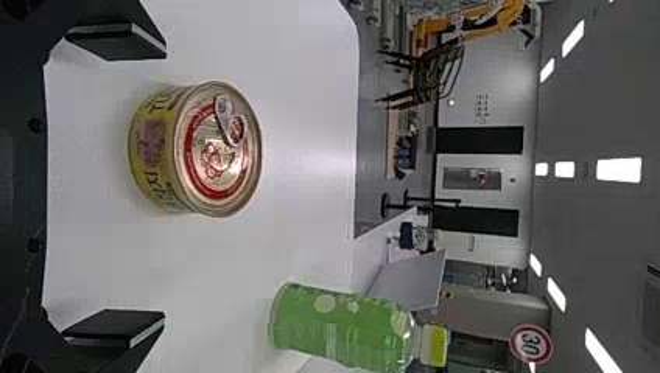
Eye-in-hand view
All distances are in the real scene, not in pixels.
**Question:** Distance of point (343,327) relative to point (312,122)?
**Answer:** around 21.8cm

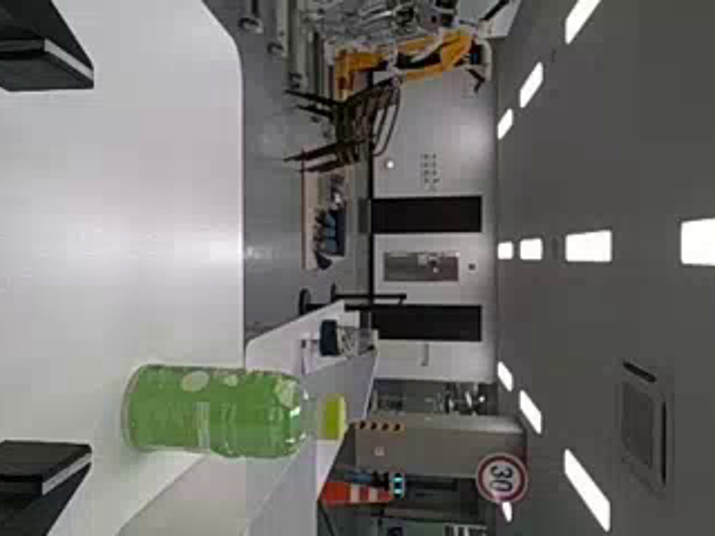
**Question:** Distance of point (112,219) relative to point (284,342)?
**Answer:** around 88.0cm

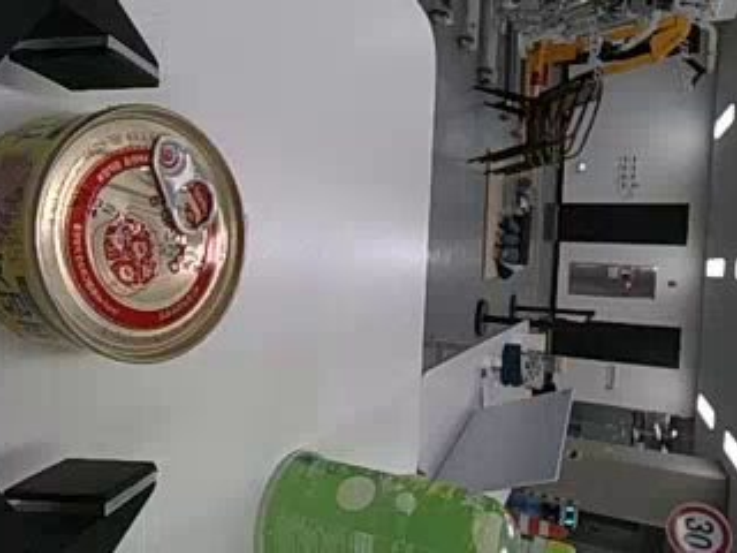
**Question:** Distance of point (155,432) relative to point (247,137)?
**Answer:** around 13.7cm

